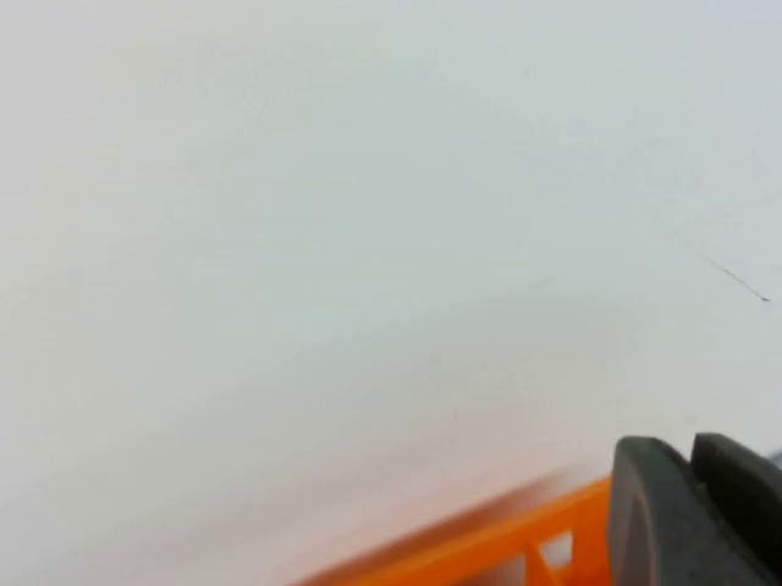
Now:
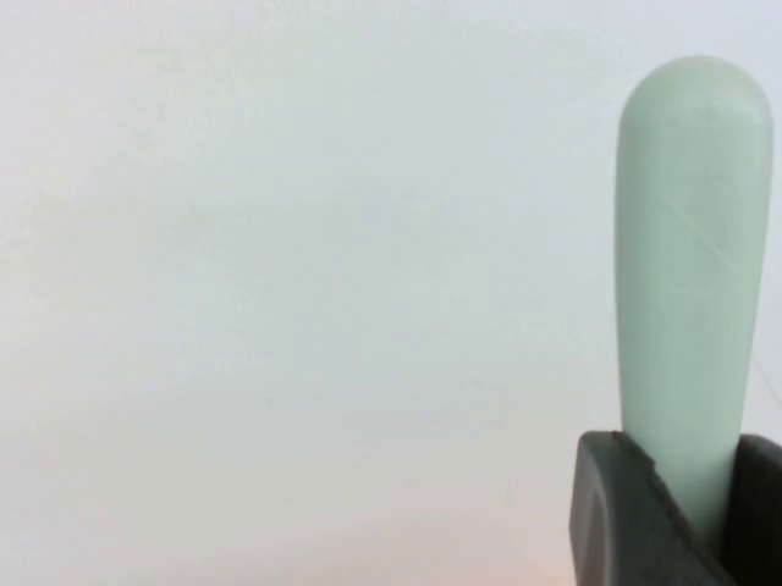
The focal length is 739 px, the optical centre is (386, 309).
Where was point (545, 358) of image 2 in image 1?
[466, 291]
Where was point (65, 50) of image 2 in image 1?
out of view
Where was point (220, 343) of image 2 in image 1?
[157, 360]
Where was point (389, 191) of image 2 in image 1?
[277, 188]
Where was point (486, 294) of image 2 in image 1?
[397, 253]
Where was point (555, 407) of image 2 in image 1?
[484, 327]
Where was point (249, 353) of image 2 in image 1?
[186, 361]
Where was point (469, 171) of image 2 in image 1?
[353, 148]
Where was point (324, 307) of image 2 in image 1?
[244, 306]
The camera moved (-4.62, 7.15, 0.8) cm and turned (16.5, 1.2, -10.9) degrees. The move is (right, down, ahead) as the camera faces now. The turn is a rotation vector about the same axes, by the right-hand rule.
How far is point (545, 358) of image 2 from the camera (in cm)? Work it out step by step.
Match in image 1: (466, 291)
Lens distortion: small
Corrected for the turn = (466, 291) rotated by (-16.5, -1.2, 10.9) degrees = (434, 522)
Shift in y = 522 - 358 = 164 px
Pixels from centre = 522 - 309 = 213 px
Depth = (focal length · move down - pixels from centre · move ahead) / shift = (739 · 7.15 - 213 · 0.8) / 164 = (5283.85 - 170.4) / 164 = 5113.45 / 164 = 31.2 cm
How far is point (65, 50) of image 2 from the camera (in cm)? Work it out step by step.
Match in image 1: out of view, so can't triangulate
Depth ≈ 23.4 cm
